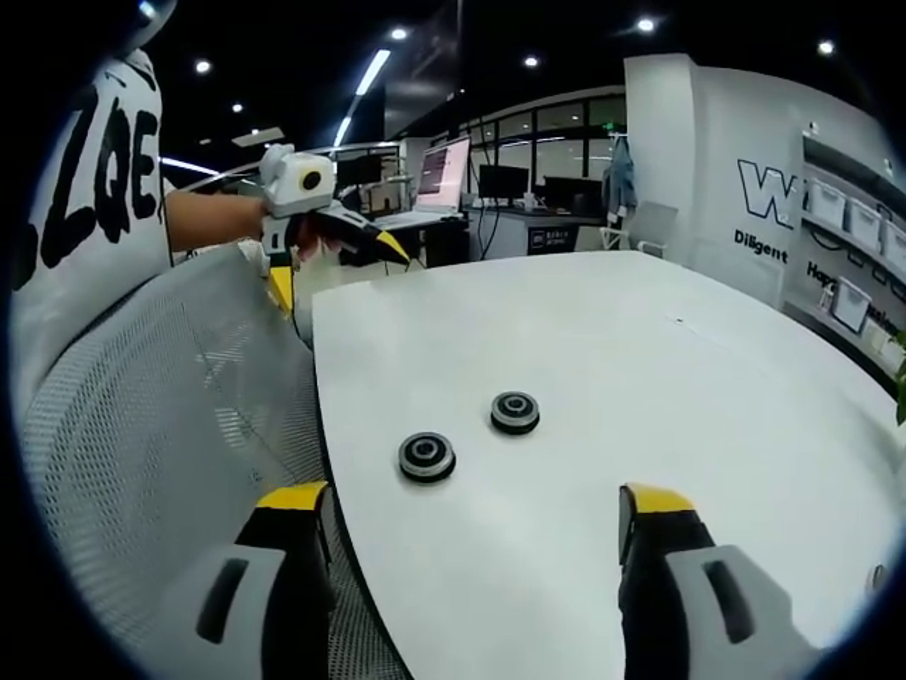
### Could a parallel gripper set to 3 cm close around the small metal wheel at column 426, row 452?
nope

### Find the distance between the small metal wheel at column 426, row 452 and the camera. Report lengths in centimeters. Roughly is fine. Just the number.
22

